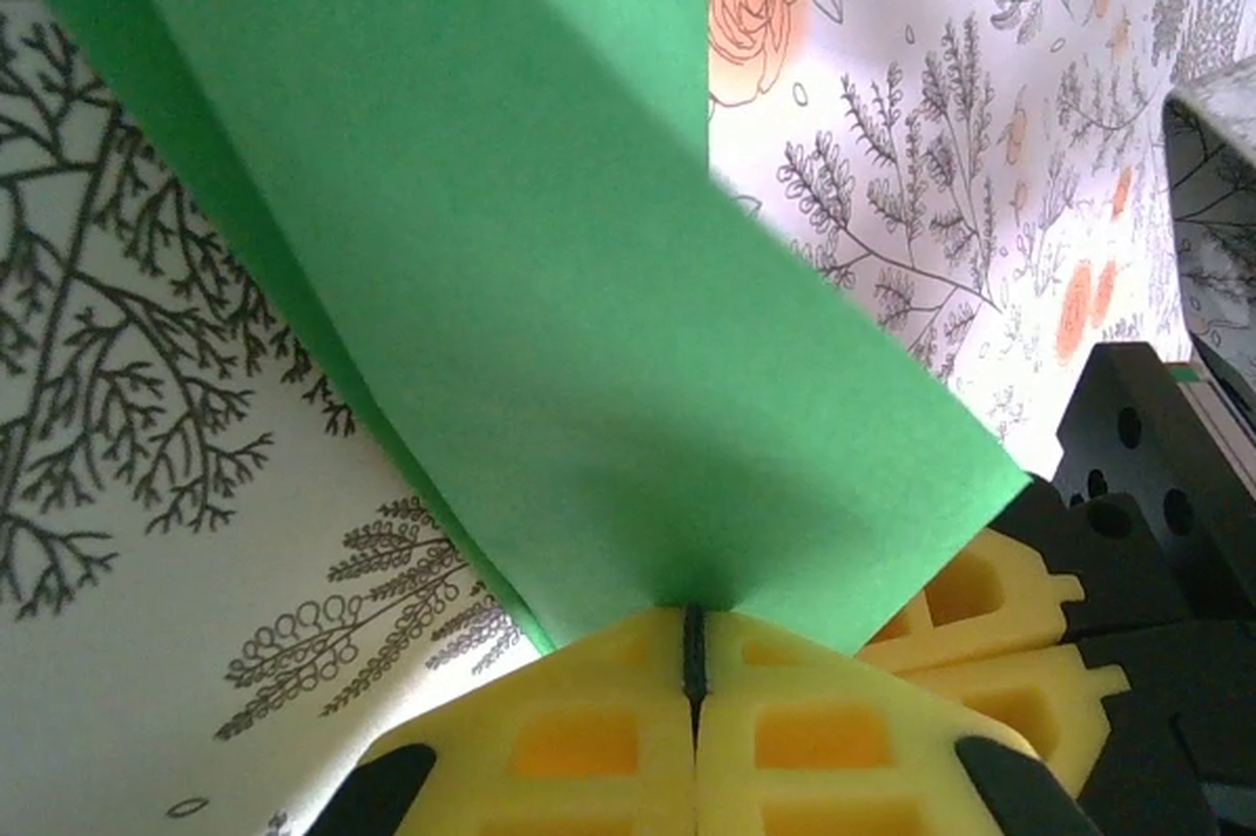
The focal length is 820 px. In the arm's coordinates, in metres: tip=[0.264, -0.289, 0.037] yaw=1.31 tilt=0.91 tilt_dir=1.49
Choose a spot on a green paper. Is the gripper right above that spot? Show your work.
Green paper: pixel (441, 47)
Going straight down, the gripper lands at: (560, 585)
Gap right in the picture ~ -0.024 m
Gap up in the picture ~ 0.065 m
Picture right, in the arm's axes = (cos(yaw), sin(yaw)) = (cos(1.31), sin(1.31)) = (0.258, 0.966)
Picture up, in the arm's axes = (-sin(yaw), cos(yaw)) = (-0.966, 0.258)
Move = gap right * picture right + gap up * picture up = -0.024 * (0.258, 0.966) + 0.065 * (-0.966, 0.258) = (-0.069, -0.006) m
Target = tip + move = (0.264, -0.289) + (-0.069, -0.006) = (0.195, -0.295) m
Length of the move = sqrt((-0.069)**2 + (-0.006)**2) = 0.069 m
Lined up (within 0.02 m)? 0.069 >= 0.02, so no
